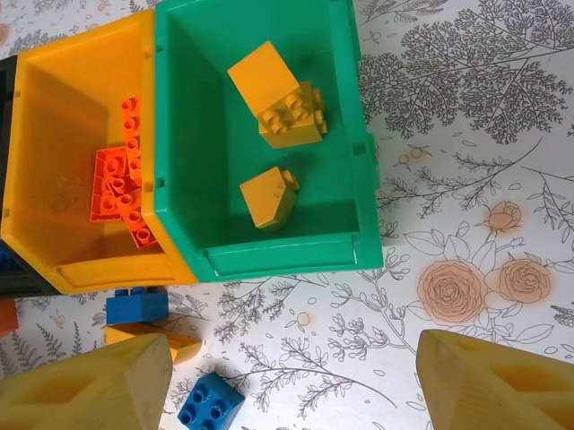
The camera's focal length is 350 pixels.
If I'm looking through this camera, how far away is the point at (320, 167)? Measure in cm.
25.3 centimetres
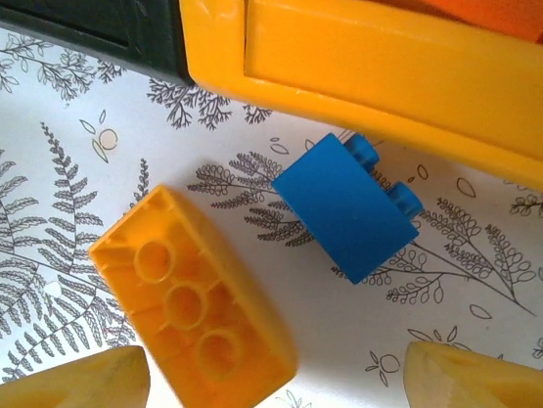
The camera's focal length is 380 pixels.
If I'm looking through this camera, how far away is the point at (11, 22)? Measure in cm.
10.9 centimetres
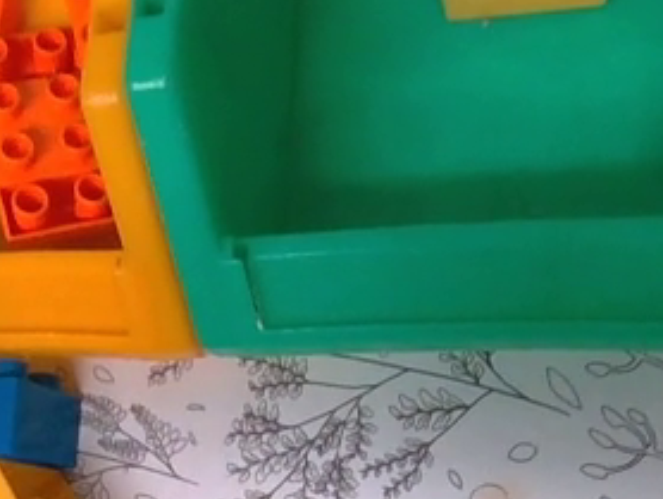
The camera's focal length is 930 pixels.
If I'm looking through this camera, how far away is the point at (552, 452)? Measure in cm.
21.3 centimetres
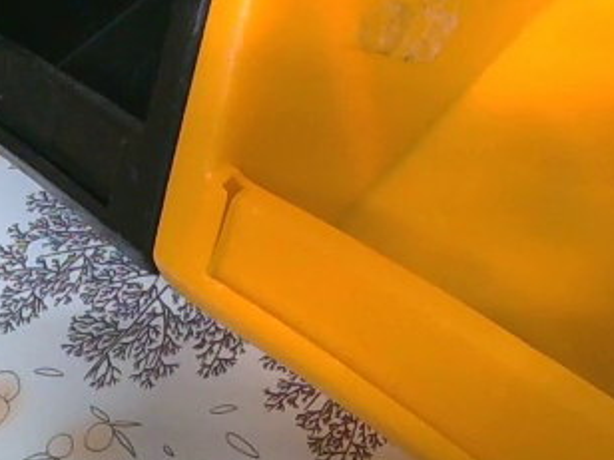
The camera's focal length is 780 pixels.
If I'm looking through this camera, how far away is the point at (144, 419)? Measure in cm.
17.7 centimetres
